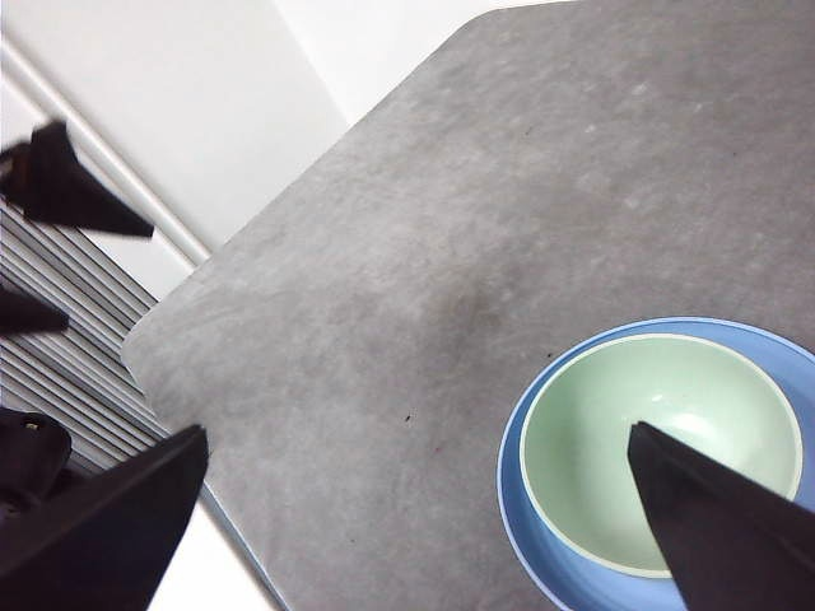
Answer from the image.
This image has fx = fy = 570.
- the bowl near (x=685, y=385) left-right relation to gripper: Right.
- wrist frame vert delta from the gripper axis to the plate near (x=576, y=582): 184mm down.
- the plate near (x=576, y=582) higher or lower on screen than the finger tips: Lower.
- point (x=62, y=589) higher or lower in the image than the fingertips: Lower.
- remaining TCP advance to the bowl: 193mm.
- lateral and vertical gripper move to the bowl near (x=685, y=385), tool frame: 156mm right, 95mm down.
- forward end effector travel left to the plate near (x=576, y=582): 134mm.
